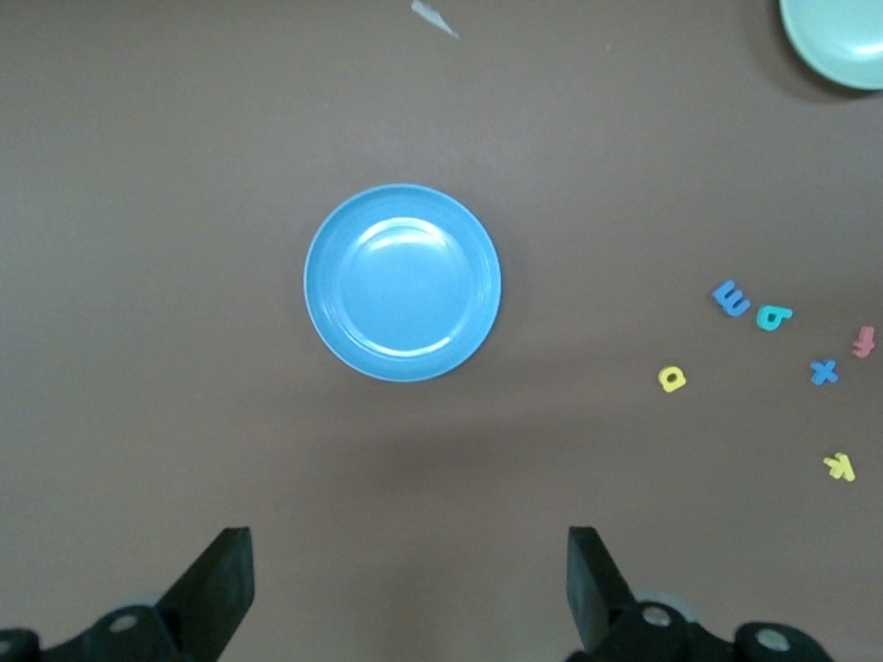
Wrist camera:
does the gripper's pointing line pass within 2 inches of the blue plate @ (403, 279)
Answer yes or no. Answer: no
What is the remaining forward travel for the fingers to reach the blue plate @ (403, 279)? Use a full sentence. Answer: Along the tool axis, the blue plate @ (403, 279) sits beyond the tool tip by 39.9 centimetres.
